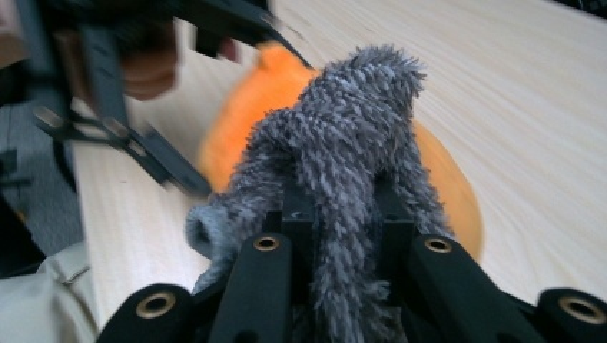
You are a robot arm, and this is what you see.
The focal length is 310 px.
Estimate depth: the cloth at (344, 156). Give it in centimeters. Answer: About 7.9 cm from the camera.
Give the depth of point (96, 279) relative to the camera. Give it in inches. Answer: 7.6 in from the camera.
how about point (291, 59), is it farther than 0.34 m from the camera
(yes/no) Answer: No
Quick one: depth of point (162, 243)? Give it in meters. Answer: Maybe 0.207 m.
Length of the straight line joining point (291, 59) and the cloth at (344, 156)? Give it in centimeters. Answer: ~8.2 cm
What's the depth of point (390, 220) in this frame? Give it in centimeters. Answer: Estimated at 7.0 cm.
